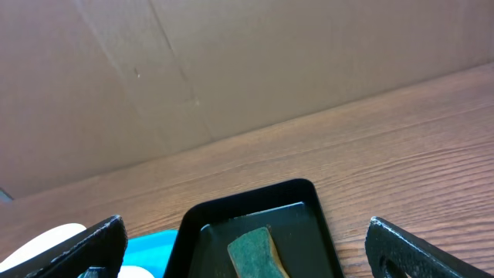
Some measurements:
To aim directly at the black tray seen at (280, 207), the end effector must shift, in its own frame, down.
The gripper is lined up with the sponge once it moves 8 mm right and 155 mm down.
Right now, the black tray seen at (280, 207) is 275 mm from the gripper tips.
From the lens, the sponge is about 272 mm away.
